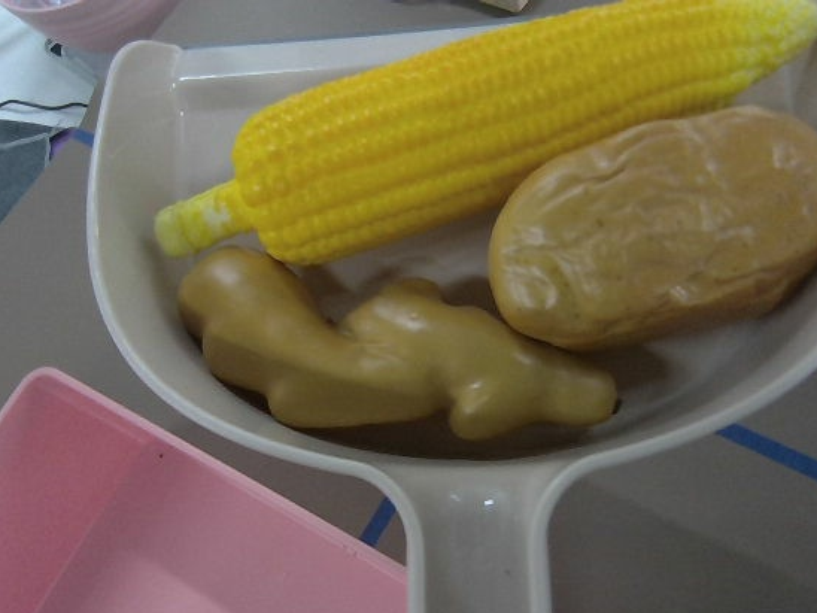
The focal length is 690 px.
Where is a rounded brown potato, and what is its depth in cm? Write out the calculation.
Location: (667, 227)
Edges: (643, 125), (689, 329)
Apparent span = sqrt((689 - 643)^2 + (329 - 125)^2) = 209 px
Actual span: about 4.8 cm
Distance from the camera = focal length * actual span / apparent span = 690 * 4.8 / 209 = 15.8 cm
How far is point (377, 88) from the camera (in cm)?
16.9
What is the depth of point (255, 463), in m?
0.424
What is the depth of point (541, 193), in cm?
16.0
